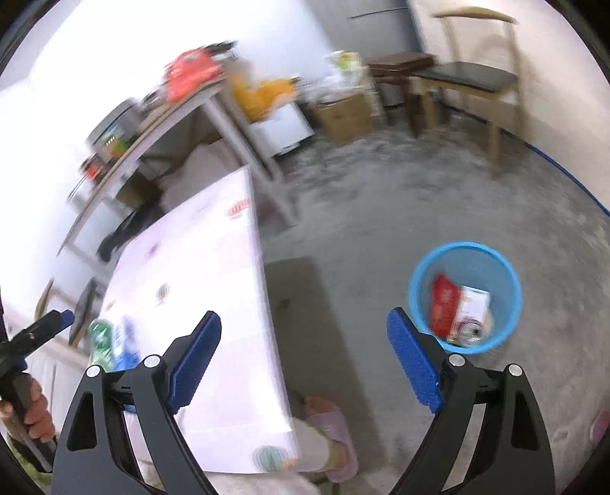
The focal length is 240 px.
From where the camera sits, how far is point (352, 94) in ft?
3.66

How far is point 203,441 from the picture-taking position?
16.8 centimetres

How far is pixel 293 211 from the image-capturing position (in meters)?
1.15

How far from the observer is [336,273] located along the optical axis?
820 mm

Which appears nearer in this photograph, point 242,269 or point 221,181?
point 242,269

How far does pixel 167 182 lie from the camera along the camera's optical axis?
126.1cm

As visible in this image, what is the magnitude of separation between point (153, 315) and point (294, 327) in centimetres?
50.3

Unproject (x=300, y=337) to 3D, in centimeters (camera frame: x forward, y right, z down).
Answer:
(72.9, -0.5, 28.0)

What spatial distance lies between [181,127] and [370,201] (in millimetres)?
1445

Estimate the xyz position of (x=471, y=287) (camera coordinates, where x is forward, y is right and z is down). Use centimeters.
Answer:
(47.7, 42.9, 9.0)

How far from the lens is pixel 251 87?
1.35 metres

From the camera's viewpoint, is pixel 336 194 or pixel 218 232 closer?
pixel 218 232

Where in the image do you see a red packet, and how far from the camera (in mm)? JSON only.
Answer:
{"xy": [444, 305], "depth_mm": 455}

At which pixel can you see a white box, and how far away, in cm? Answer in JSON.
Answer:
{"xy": [473, 305], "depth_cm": 42.5}

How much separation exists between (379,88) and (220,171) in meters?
1.08

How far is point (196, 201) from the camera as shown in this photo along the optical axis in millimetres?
550

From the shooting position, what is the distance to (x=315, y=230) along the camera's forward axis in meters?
1.00

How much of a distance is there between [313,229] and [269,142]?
0.83 m

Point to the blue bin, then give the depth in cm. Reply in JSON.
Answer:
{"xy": [465, 251], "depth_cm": 44.1}
